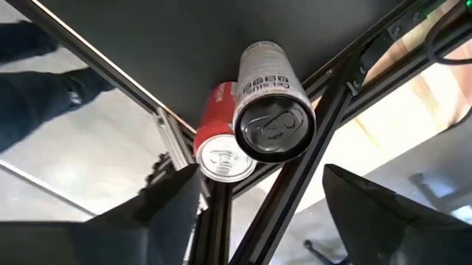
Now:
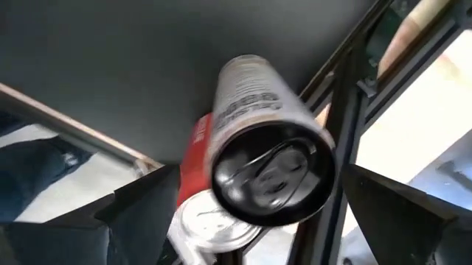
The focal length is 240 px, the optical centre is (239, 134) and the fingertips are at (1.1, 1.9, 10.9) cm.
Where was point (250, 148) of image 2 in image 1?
[265, 108]
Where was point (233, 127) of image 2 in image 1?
[258, 93]
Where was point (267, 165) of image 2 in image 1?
[272, 121]
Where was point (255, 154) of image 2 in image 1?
[267, 112]
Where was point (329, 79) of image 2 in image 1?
[327, 75]
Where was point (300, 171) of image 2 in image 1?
[292, 129]
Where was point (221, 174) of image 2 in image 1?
[243, 120]
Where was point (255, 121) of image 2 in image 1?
[273, 92]
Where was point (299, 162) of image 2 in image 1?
[293, 123]
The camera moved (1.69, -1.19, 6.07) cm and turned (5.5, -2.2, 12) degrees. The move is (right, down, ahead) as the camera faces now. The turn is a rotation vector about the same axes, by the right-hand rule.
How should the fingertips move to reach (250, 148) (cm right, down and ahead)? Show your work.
In image 1: (265, 108)
Lens distortion: small
Corrected for the turn = (265, 108) rotated by (-5.5, 2.2, -12) degrees = (271, 125)
Shift in y = 125 − 148 = -23 px
Pixels from centre = 125 − 134 = -9 px
Depth = (focal length × move down − pixels from centre × move ahead) / shift = (240 × (-1.19) − (-9) × 6.07) / (-23) = (-285.6 − (-54.63)) / (-23) = -230.97 / (-23) = 10.0 cm
Right of the camera = (x − centre x) × depth / focal length = (250 − 239) × 10.0 / 240 = 0.5 cm
Down from the camera = (y − centre y) × depth / focal length = (148 − 134) × 10.0 / 240 = 0.6 cm
From the fingertips = (right, down, depth) − fingertips = (0.5, 0.6, 10.0) − (1.1, 1.9, 10.9) = (-0.6, -1.3, -0.9) cm
If I closed now, would that point be between the fingertips? maybe
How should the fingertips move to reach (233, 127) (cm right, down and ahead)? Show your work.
In image 1: (258, 93)
Lens distortion: small
Corrected for the turn = (258, 93) rotated by (-5.5, 2.2, -12) degrees = (260, 112)
Shift in x = 260 − 233 = 27 px
Pixels from centre = 260 − 239 = 21 px
Depth = (focal length × move right − pixels from centre × move ahead) / shift = (240 × 1.69 − 21 × 6.07) / 27 = (405.6 − 127.47) / 27 = 278.13 / 27 = 10.3 cm
Right of the camera = (x − centre x) × depth / focal length = (233 − 239) × 10.3 / 240 = -0.3 cm
Down from the camera = (y − centre y) × depth / focal length = (127 − 134) × 10.3 / 240 = -0.3 cm
From the fingertips = (right, down, depth) − fingertips = (-0.3, -0.3, 10.3) − (1.1, 1.9, 10.9) = (-1.4, -2.2, -0.6) cm
If I closed now, would that point be between the fingertips? no
